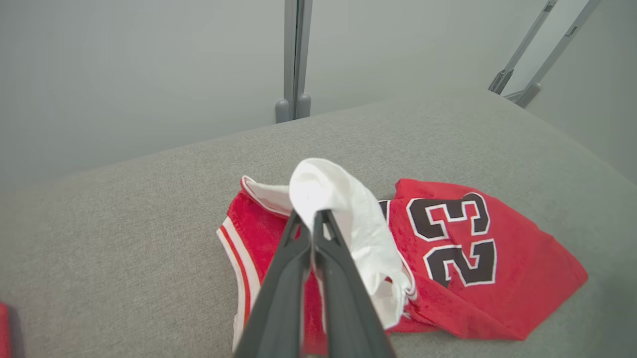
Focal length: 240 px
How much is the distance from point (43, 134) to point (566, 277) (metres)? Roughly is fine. It's about 0.84m.
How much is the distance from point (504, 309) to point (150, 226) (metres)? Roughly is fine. It's about 0.35m.
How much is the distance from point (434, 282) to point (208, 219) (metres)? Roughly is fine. It's about 0.22m.
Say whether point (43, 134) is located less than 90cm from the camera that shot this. yep
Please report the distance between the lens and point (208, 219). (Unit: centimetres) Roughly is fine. Depth: 26cm.
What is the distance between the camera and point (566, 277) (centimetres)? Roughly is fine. Close to 24cm.
